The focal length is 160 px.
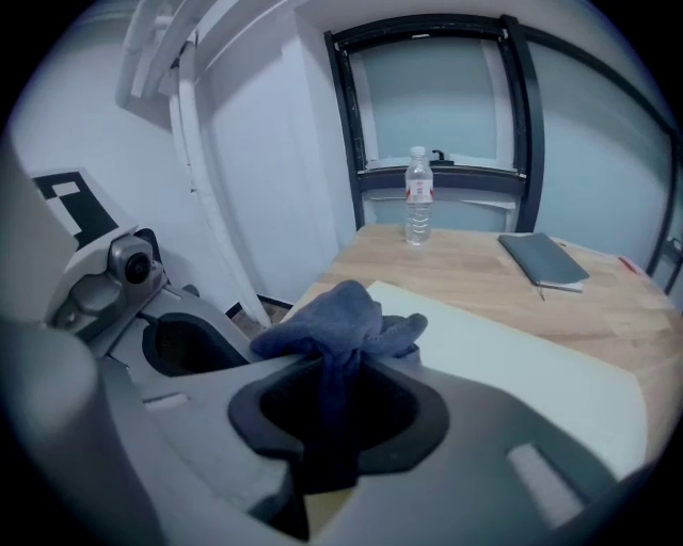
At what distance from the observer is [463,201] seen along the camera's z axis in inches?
26.67

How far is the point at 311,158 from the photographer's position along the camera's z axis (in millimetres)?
563

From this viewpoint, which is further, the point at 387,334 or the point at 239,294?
the point at 239,294

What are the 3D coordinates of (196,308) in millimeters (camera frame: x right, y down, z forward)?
(-104, 25, 91)

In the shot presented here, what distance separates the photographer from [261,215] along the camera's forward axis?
863 mm

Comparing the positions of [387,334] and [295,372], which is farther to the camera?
[387,334]

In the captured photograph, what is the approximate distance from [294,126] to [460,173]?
0.770 metres

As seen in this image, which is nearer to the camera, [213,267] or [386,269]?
[386,269]

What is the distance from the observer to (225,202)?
92.4cm

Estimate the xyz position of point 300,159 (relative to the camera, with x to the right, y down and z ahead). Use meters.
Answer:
(-0.177, -0.480, 0.586)

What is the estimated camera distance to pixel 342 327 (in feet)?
0.338

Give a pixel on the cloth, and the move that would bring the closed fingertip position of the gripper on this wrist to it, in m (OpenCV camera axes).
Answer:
(336, 320), offset (0.003, -0.021, -0.001)

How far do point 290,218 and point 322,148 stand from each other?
1.205 feet

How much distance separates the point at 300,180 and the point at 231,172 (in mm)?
549

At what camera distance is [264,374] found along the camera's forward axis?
65 millimetres

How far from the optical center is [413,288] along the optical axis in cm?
26.0

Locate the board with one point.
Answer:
(512, 352)

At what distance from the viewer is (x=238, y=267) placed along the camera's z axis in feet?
3.035

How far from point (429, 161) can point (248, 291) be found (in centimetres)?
133.4
